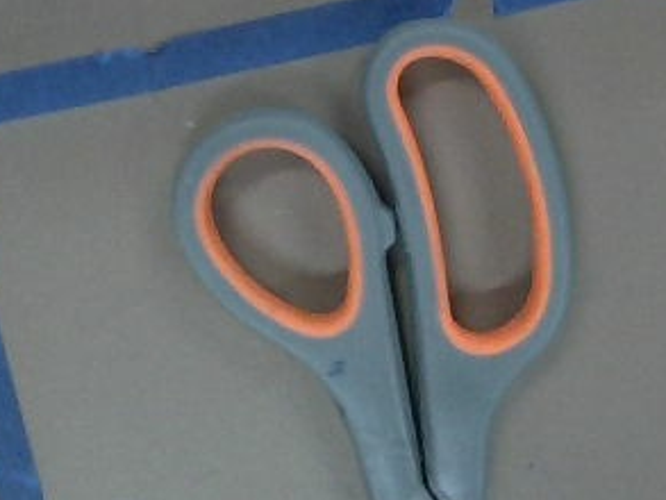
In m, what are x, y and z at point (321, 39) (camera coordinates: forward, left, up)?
(0.212, 0.002, 0.043)

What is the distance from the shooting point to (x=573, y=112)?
0.709 feet

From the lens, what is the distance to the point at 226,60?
0.212 m

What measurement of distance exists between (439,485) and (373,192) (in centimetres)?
6.4

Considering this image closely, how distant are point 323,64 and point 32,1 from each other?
0.059 meters

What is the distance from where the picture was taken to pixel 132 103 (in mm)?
213

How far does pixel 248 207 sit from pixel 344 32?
0.041 metres

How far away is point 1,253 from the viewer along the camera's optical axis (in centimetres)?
21.9

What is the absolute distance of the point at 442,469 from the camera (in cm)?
22.4

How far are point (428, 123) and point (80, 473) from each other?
10.5 cm

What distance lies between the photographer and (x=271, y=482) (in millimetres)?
230

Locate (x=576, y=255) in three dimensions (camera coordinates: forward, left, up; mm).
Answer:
(222, -51, -1)

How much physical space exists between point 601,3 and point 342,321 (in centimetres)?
8.3

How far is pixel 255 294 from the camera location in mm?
218

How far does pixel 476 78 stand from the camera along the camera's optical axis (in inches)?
8.39

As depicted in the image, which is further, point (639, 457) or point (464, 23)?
point (639, 457)

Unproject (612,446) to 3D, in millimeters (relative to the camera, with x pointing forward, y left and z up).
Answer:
(231, -60, -42)

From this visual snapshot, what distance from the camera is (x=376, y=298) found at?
21.7 centimetres

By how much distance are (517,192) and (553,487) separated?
0.216 ft
